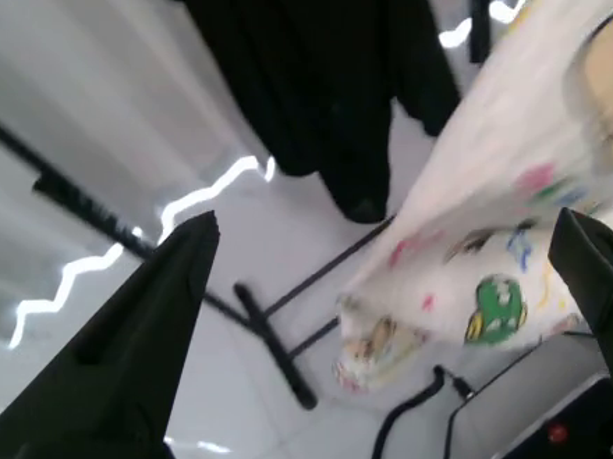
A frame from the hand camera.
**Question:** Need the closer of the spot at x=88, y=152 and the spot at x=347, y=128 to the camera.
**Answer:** the spot at x=347, y=128

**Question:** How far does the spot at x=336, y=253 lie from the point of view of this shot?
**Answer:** 1270 mm

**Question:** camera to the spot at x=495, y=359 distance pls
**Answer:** 996 mm

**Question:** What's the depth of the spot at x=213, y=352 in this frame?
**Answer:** 1236 mm

